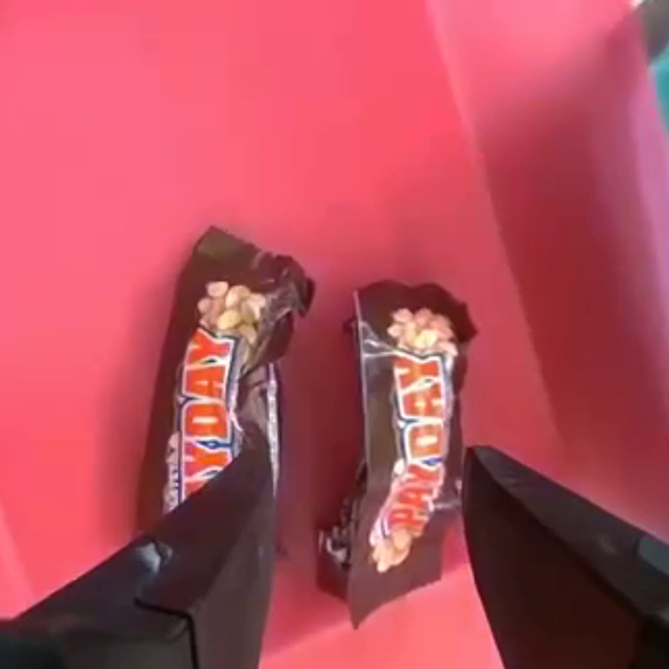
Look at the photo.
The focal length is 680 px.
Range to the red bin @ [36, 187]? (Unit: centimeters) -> 18.2 cm
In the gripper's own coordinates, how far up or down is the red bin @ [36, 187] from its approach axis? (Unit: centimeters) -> up 3.8 cm
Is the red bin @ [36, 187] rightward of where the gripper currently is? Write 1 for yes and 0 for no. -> 0
